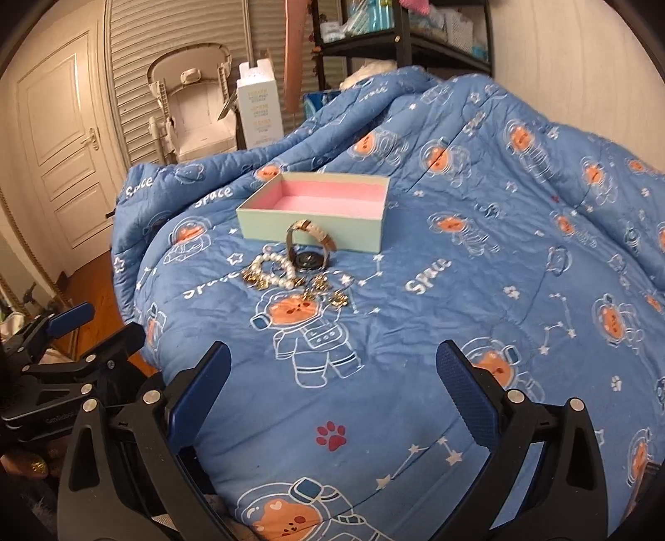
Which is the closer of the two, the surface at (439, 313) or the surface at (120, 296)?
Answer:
surface at (439, 313)
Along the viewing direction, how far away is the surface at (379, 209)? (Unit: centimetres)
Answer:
40.8
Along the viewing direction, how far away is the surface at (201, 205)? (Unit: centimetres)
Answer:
40.8
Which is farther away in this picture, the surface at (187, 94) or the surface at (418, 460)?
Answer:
surface at (187, 94)
